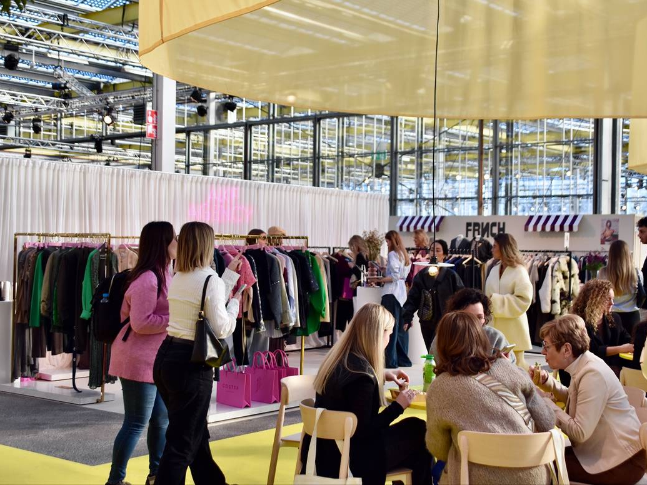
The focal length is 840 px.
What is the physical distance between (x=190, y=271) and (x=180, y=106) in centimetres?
1933

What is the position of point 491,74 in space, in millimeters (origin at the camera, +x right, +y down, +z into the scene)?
(719, -723, 3578)

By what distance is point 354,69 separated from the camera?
11.4ft

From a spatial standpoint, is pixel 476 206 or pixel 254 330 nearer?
pixel 254 330

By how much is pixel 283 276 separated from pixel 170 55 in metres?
5.23

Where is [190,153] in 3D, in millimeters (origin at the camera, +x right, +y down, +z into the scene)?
(-3573, -2402, 22587)

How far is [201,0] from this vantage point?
1.82 m

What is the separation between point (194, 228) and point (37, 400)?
4471mm

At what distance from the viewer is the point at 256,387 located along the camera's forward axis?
24.8 ft

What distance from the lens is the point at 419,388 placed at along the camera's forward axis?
646 centimetres

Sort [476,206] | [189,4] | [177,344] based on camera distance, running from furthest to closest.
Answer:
[476,206] → [177,344] → [189,4]

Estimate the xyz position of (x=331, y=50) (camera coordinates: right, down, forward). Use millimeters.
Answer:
(33, -770, 3349)

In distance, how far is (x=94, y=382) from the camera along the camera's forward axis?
7.67m

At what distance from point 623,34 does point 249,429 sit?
4.43m

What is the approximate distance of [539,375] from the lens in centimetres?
441

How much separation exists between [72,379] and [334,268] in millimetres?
3637

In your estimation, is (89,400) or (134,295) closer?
(134,295)

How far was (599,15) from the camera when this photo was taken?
3231mm

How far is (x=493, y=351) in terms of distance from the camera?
13.3 ft

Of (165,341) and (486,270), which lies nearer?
(165,341)

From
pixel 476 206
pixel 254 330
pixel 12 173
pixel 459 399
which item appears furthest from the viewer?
pixel 476 206

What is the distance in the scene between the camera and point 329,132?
1934 cm

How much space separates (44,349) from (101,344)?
121 centimetres
